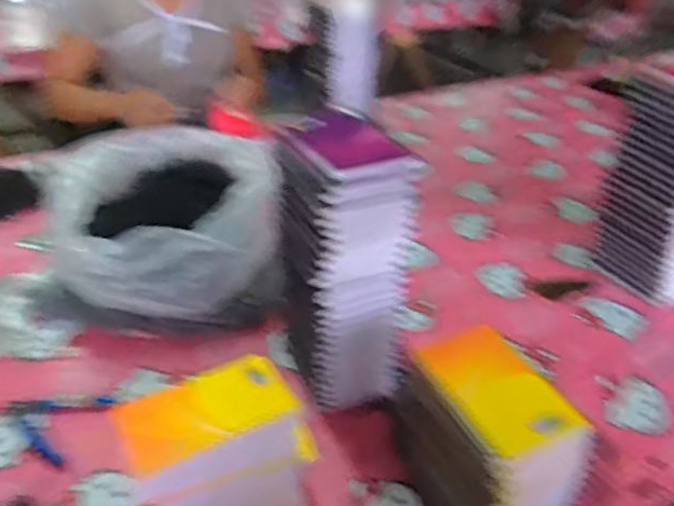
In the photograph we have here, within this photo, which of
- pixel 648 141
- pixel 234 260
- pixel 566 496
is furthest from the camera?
pixel 648 141

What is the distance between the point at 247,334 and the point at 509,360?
0.358 metres

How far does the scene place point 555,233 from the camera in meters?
1.008

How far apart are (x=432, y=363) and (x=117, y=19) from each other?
1.197m

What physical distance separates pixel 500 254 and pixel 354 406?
456mm

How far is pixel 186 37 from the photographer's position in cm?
136.6

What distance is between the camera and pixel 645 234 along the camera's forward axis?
83.7 cm

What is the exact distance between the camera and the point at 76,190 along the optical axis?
33.01 inches

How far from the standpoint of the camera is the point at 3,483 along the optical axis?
0.583m

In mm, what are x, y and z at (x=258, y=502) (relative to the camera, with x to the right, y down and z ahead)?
(-70, 222, 553)

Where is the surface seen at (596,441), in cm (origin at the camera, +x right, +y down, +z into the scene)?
(20.0, 14.5, 47.4)

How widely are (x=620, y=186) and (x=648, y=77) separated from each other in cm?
15.5

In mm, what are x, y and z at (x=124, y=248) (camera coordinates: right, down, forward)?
(-245, -5, 720)

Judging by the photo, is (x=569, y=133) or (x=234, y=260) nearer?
(x=234, y=260)

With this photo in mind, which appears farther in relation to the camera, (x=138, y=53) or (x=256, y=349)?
(x=138, y=53)

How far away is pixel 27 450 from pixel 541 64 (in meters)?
2.352

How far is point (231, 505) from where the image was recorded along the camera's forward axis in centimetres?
54.5

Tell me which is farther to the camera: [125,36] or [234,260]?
[125,36]

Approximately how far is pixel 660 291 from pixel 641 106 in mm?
269

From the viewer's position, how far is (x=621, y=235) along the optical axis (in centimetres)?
87.6

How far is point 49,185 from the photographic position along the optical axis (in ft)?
2.770

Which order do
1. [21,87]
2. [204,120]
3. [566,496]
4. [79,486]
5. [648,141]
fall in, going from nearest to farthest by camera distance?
[566,496] → [79,486] → [648,141] → [204,120] → [21,87]

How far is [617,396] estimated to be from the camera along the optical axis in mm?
704
